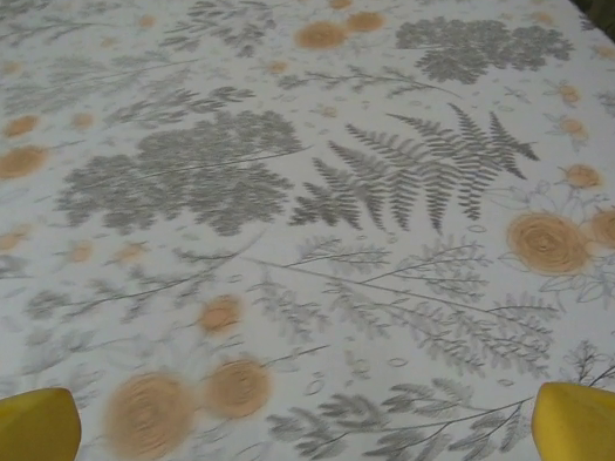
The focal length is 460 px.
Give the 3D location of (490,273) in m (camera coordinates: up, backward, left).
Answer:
(-0.022, -0.234, -0.093)

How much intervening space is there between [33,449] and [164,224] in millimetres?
192

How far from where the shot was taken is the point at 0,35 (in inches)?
15.70

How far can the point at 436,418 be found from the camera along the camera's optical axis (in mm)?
193

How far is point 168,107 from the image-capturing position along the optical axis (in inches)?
12.85

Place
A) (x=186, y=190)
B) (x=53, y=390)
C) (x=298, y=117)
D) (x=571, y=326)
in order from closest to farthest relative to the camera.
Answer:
(x=53, y=390)
(x=571, y=326)
(x=186, y=190)
(x=298, y=117)

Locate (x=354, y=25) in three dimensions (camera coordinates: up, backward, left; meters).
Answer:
(0.169, -0.379, -0.039)

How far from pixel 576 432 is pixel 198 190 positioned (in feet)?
0.769

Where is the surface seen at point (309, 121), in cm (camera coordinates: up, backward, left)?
(7.3, -31.0, -0.2)

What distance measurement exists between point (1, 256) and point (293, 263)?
0.547 feet

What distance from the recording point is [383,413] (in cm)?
19.6

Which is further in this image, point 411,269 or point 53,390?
point 411,269

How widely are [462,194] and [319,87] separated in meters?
0.133

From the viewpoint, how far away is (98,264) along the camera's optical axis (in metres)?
0.248

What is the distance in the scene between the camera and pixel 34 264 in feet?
0.821

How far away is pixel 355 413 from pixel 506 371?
0.071m

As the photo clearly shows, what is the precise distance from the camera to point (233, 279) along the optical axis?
239 millimetres

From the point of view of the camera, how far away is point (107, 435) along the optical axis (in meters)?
0.195

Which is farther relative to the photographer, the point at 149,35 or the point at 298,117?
the point at 149,35

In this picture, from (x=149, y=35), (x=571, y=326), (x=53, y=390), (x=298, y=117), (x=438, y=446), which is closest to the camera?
(x=53, y=390)

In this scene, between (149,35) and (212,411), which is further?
(149,35)

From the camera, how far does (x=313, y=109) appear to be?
31.7cm

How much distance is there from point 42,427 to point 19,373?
0.535 ft
